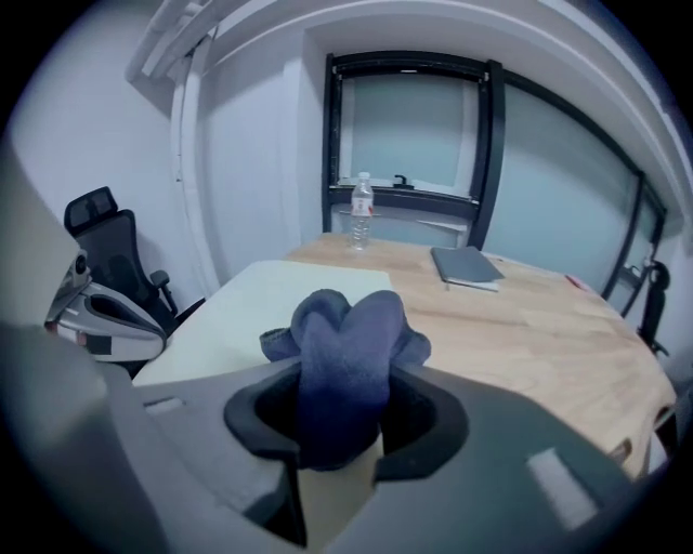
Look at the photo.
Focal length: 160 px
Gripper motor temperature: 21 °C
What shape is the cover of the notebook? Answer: The notebook's cover is rectangular.
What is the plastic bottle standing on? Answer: The bottle is standing on the wooden table.
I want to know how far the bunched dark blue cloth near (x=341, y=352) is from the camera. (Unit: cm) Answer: 8.7
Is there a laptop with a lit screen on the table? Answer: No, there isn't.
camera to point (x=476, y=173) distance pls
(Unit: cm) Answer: 66.8
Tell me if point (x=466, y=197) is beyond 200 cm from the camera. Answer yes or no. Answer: no
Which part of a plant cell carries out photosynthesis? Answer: The chloroplast.
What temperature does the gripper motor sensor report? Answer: 21 °C
